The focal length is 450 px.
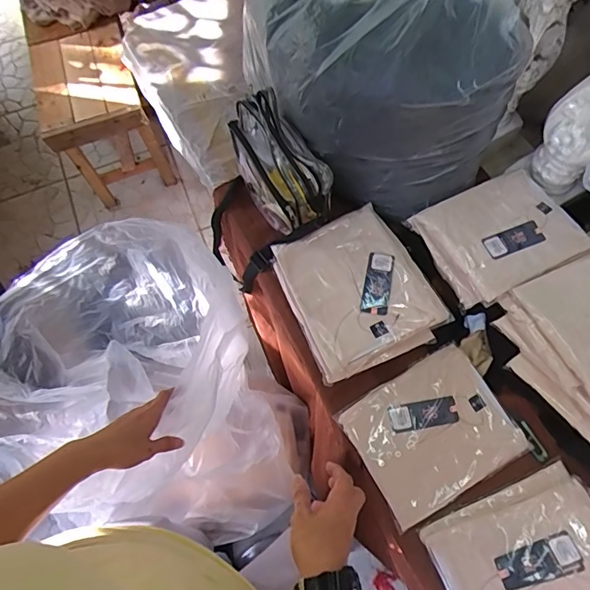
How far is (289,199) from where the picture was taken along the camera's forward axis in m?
0.770

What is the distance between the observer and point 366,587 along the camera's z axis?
1.239m

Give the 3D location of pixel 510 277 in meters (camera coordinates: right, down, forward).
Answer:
(0.372, -0.030, 0.772)

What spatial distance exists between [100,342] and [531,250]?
2.974ft

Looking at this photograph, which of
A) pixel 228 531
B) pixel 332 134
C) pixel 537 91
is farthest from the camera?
pixel 537 91

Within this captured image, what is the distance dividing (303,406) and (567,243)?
696mm

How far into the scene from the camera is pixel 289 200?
771mm

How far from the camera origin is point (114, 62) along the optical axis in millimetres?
1345

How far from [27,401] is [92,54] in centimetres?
111.1

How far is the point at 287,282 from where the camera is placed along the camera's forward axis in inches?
32.77

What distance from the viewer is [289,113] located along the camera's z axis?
0.811 meters

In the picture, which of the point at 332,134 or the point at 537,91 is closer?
the point at 332,134

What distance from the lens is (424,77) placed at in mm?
688

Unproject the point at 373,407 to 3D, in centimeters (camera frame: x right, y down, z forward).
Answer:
(13.5, 19.4, 76.9)

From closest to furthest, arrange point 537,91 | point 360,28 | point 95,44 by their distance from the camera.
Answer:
point 360,28
point 537,91
point 95,44

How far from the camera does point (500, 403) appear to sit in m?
0.785

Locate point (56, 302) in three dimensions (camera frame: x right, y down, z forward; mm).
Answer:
(-488, 16, 911)

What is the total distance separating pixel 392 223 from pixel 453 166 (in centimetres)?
15.5

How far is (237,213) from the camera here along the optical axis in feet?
3.072

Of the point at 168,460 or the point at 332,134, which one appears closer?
the point at 168,460

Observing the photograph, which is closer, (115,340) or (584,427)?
(584,427)

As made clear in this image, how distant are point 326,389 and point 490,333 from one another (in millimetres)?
311

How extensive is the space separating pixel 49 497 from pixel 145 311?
0.524 meters
